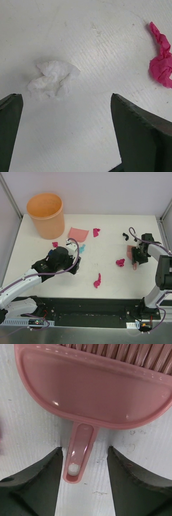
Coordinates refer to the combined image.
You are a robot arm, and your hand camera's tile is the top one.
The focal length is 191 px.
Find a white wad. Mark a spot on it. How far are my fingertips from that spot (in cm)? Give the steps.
Where the fingertips would meet: pixel (65, 98), depth ≈ 14.9 cm
White wad: pixel (54, 79), depth ≈ 28.4 cm
Forward = object depth - fingertip depth = 28.4 - 14.9 = 13.5 cm
Right of the fingertips ≈ -1.9 cm
Down from the fingertips ≈ -1.1 cm
Total distance = √(forward² + right² + down²) = √(13.5² + (-1.9)² + (-1.1)²) = 13.7 cm
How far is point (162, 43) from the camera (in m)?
0.28
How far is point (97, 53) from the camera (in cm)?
29.2
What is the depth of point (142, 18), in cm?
29.3
